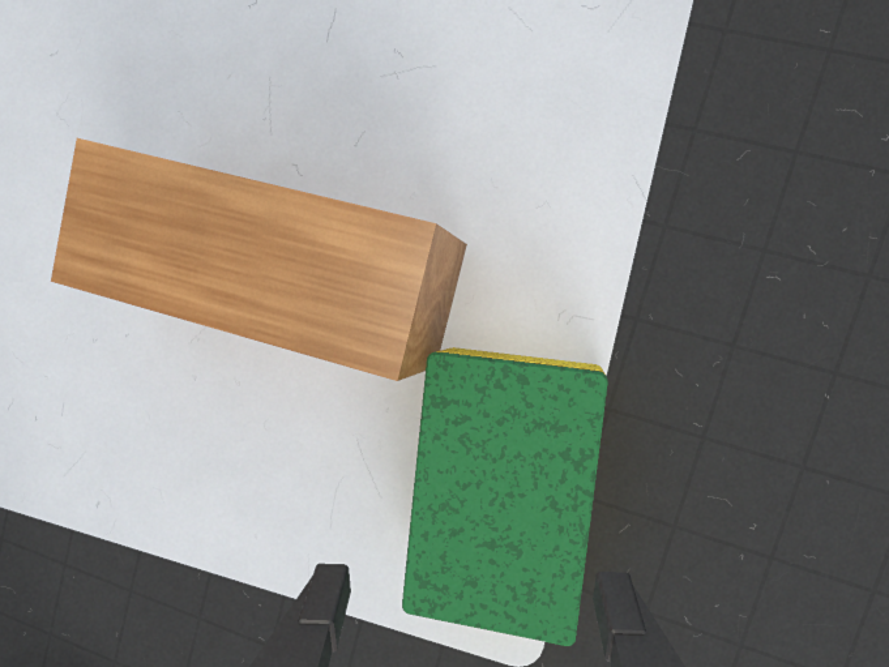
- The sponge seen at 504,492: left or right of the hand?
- Right.
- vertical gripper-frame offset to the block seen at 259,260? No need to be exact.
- Up: 5 cm.
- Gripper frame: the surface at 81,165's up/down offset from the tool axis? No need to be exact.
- Up: 8 cm.
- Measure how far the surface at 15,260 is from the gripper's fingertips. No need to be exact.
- 30 cm.
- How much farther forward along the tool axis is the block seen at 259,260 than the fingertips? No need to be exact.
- 10 cm.
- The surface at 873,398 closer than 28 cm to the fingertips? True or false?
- True.
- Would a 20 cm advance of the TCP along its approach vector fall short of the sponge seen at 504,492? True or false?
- False.
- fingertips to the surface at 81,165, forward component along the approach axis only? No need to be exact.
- 13 cm.
